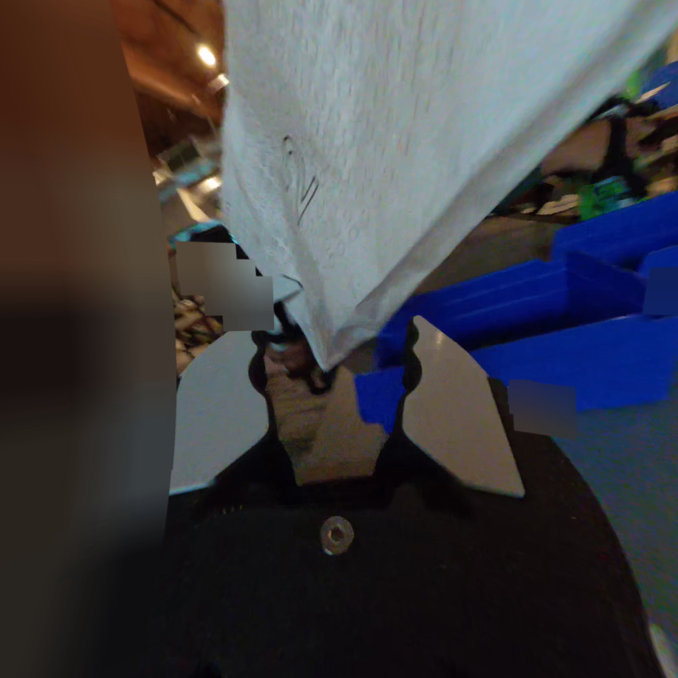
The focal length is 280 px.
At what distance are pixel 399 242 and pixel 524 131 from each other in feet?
0.17

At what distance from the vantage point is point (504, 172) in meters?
0.10

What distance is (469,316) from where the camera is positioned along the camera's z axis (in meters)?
0.45

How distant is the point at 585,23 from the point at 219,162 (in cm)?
551.5

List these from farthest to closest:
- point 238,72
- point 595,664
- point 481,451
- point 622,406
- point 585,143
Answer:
point 585,143, point 622,406, point 238,72, point 481,451, point 595,664

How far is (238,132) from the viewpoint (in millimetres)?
161

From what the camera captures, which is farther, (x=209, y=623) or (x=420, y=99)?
(x=420, y=99)

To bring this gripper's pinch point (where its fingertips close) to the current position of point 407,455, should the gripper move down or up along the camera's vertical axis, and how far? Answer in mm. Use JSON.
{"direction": "down", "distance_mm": 39}

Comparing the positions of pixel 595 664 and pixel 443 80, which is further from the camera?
pixel 443 80

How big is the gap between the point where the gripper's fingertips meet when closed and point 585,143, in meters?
0.60

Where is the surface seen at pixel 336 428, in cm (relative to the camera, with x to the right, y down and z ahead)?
(-0.4, 12.7, 40.5)

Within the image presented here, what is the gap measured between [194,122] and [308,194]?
5.69m

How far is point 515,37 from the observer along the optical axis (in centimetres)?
8.0

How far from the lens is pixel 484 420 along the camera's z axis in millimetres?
76

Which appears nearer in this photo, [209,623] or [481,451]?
[209,623]

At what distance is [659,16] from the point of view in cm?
6.8

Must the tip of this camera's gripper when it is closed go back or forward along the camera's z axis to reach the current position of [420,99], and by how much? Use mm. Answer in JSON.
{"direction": "back", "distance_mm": 43}

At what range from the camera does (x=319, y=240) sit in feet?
0.51

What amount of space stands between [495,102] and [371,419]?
0.31 meters

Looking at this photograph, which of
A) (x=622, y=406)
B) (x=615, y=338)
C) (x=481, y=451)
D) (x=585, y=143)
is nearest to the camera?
(x=481, y=451)

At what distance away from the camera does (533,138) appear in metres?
0.09

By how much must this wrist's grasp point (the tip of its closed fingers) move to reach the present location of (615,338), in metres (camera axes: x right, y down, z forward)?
(0.232, 0.010, 0.094)

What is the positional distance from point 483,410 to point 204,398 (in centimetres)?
7.8

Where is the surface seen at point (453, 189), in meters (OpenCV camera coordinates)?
(0.042, -0.055, 0.105)

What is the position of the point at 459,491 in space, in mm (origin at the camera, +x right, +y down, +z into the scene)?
(26, 32, 61)

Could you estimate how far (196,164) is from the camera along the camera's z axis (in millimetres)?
4415

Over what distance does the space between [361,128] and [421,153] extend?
2.8 centimetres
